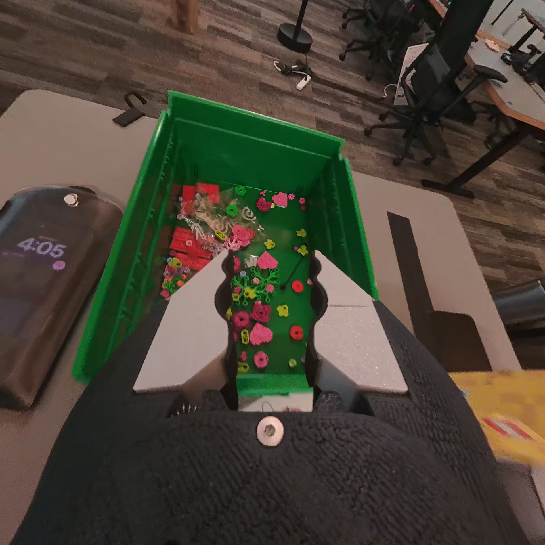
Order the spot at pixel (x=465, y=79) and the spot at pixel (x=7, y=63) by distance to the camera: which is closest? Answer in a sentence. It looks like the spot at pixel (x=7, y=63) is nearer.
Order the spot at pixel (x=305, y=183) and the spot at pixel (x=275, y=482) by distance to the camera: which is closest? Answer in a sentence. It looks like the spot at pixel (x=275, y=482) is nearer.
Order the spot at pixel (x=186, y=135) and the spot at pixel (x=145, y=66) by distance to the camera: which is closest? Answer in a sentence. It looks like the spot at pixel (x=186, y=135) is nearer.
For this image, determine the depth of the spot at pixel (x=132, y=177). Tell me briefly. About 30.5 cm.
